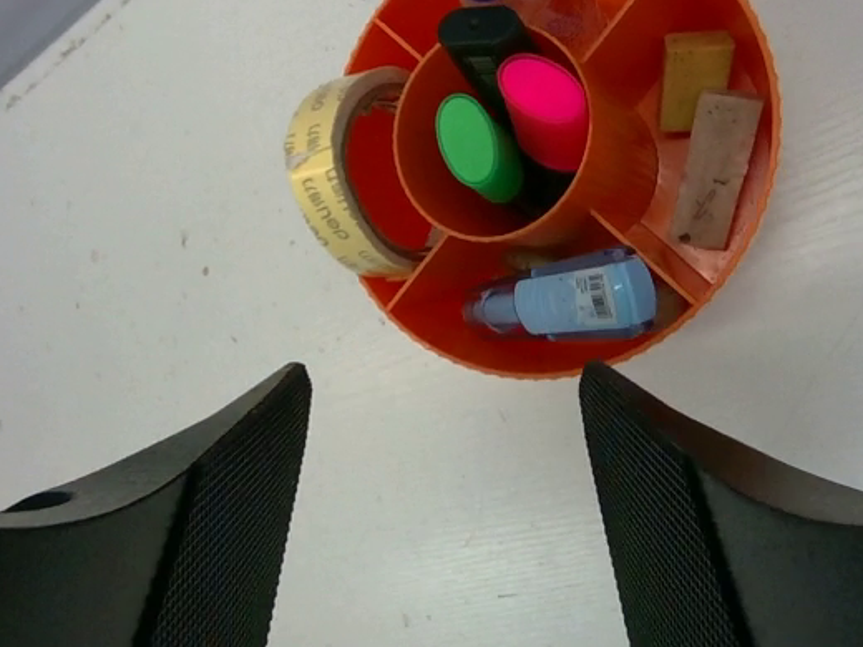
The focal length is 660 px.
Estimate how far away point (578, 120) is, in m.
0.168
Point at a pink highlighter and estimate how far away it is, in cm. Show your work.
Pixel: (543, 93)
Edge pixels: (513, 123), (586, 99)
Apparent size = √((586 - 513)² + (123 - 99)²) = 77 px
Actual size ≈ 2.1 cm
Distance = focal length × actual size / apparent size = 660 × 2.1 / 77 = 18.0 cm
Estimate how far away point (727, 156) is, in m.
0.217
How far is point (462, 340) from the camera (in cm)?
23.3
